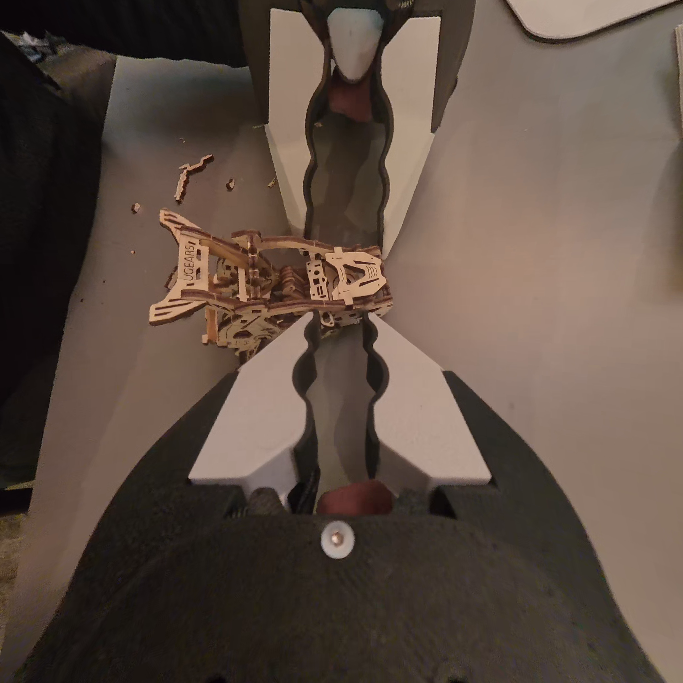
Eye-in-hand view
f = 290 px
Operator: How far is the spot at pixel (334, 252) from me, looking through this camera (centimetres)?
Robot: 15.2 cm
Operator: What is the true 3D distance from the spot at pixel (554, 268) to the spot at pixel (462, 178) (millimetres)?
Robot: 80 mm
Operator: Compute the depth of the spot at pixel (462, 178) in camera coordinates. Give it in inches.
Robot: 7.1 in
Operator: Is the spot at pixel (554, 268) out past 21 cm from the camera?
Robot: No
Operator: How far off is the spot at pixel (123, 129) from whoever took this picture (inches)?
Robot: 11.8 in
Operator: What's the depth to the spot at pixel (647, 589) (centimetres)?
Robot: 10.6 cm
